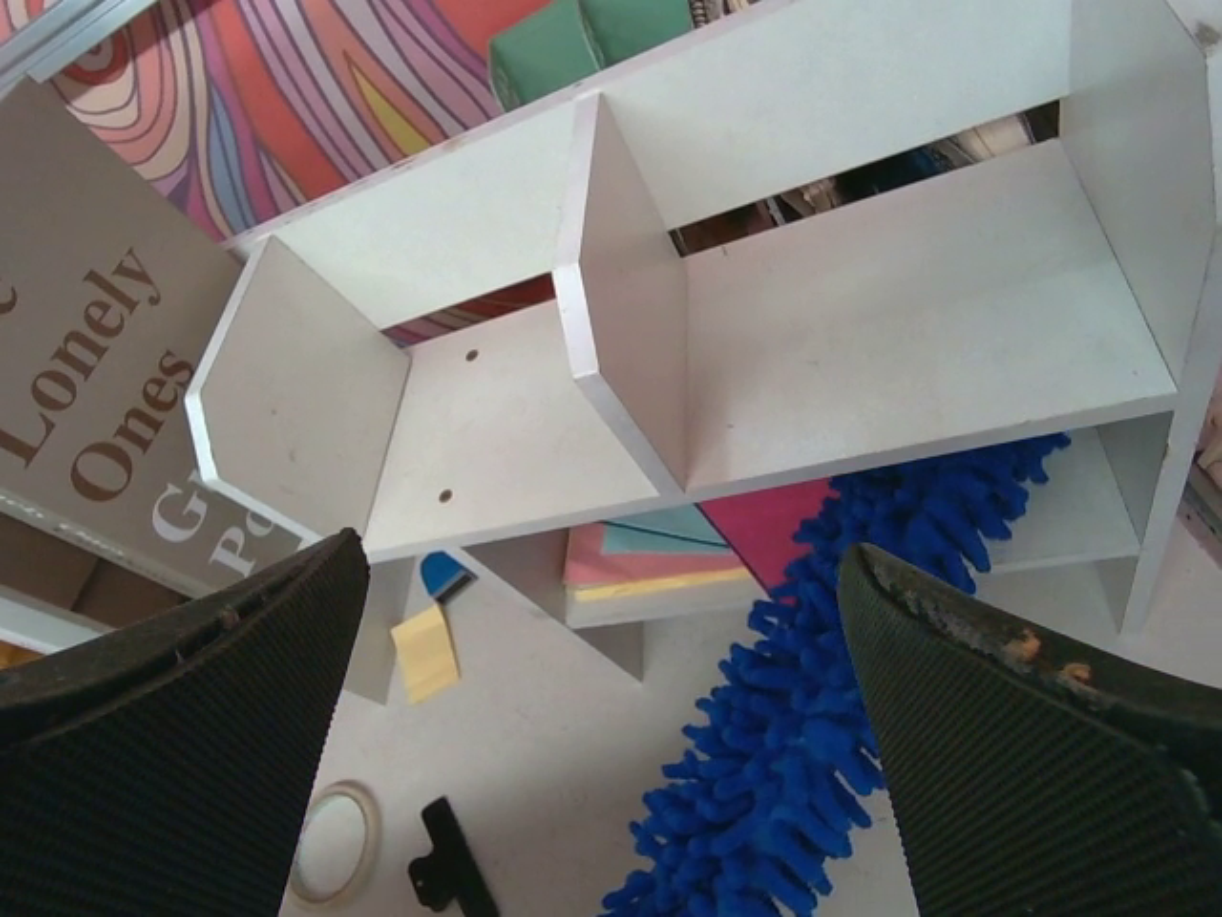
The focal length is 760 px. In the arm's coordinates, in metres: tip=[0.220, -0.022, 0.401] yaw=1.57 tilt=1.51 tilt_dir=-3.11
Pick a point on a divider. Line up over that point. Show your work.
Divider: pixel (621, 276)
Where the gripper would land: (817, 774)
Offset right in the picture: about -0.026 m
Offset up in the picture: about 0.166 m
Picture right, in the arm's axes = (cos(yaw), sin(yaw)) = (cos(1.57), sin(1.57)) = (0.001, 1.000)
Picture up, in the arm's axes = (-sin(yaw), cos(yaw)) = (-1.000, 0.001)
Move = offset right * picture right + offset up * picture up = -0.026 * (0.001, 1.000) + 0.166 * (-1.000, 0.001) = (-0.166, -0.026) m
Goal = tip + move = (0.220, -0.022) + (-0.166, -0.026) = (0.054, -0.048) m
Length of the move = sqrt((-0.166)^2 + (-0.026)^2) = 0.168 m
Lined up already (within 0.02 m)? 0.168 >= 0.02, so no
